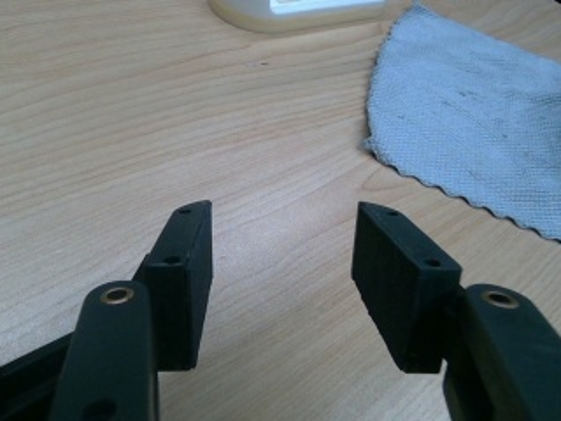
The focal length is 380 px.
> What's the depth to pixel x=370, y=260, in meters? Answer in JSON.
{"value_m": 0.095}
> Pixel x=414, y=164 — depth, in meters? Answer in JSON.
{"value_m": 0.221}
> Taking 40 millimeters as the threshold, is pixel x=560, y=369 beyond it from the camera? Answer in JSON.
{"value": true}
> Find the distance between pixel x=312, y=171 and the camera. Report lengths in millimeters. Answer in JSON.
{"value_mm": 195}
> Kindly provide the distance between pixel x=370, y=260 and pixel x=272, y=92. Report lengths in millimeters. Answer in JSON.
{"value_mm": 158}
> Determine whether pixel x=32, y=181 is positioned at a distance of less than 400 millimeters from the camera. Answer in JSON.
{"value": true}
